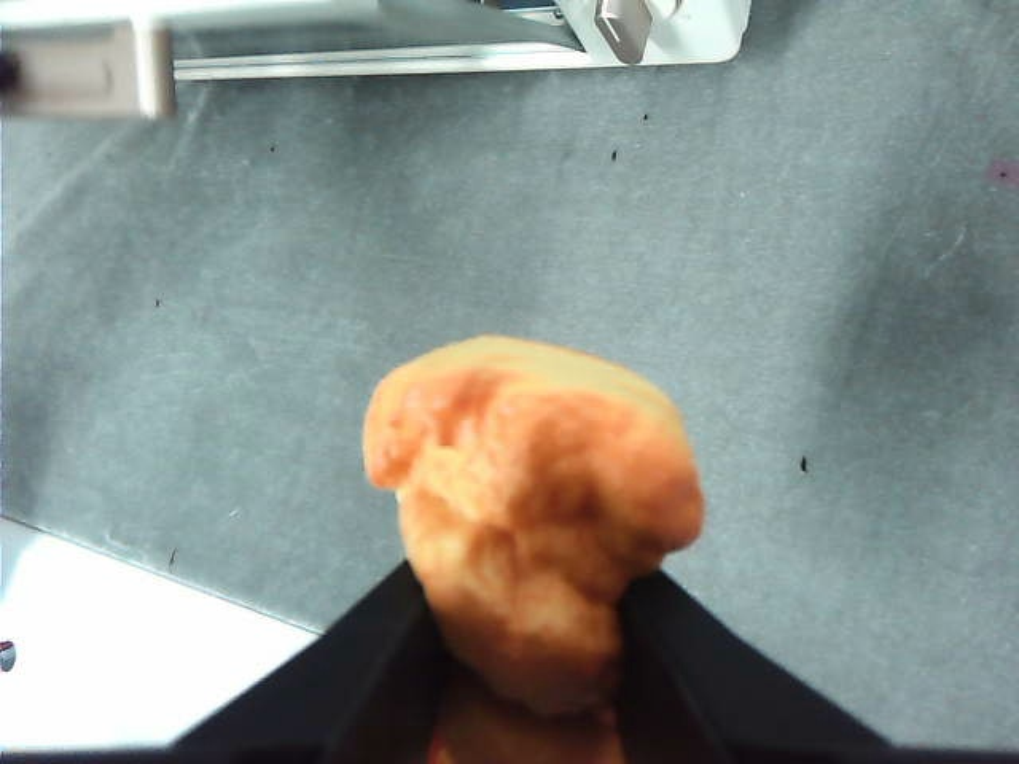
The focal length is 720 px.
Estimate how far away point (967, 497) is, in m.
0.26
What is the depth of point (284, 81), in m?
0.44
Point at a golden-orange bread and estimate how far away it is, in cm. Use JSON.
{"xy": [532, 479], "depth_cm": 8.7}
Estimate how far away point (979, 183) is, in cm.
27.5
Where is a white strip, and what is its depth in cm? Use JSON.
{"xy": [96, 654], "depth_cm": 43.3}
